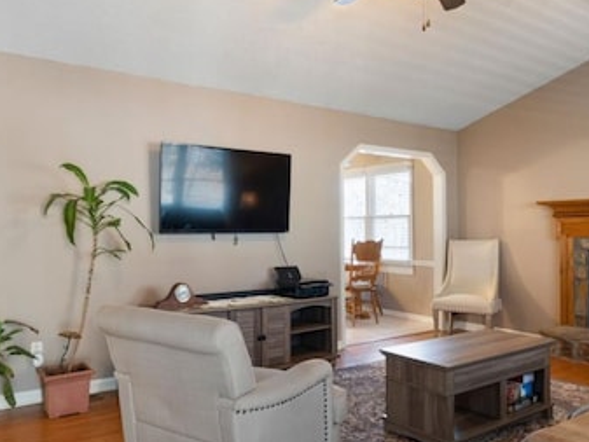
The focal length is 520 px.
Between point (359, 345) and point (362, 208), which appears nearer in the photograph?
point (359, 345)

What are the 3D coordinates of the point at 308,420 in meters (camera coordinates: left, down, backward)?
(-0.06, 0.88, -2.32)

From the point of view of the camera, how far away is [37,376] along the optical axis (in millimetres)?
3712

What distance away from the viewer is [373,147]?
568cm

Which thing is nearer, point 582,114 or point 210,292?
point 210,292

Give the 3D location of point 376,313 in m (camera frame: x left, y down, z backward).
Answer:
(-1.10, 1.25, -7.04)

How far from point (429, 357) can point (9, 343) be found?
2834 millimetres

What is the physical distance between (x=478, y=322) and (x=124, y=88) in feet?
15.2

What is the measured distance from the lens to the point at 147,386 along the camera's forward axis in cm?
224

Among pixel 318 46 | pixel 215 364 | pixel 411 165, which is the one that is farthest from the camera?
pixel 411 165

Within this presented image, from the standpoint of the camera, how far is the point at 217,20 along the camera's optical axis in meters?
3.71

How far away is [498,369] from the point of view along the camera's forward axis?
3.05 metres

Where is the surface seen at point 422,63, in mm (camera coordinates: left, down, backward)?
(-1184, -1467, -4806)

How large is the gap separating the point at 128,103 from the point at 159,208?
872 millimetres

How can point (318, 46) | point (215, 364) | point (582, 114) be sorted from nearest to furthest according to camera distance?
point (215, 364) → point (318, 46) → point (582, 114)

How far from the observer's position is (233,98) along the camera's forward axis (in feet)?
15.2

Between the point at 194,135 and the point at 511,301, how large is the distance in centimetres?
401

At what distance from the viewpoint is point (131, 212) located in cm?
412

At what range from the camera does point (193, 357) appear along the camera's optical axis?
6.62 ft

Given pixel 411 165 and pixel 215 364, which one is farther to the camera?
pixel 411 165

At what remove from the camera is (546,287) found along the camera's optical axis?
5626mm

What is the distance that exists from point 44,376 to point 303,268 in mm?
2509

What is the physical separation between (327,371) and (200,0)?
8.44ft
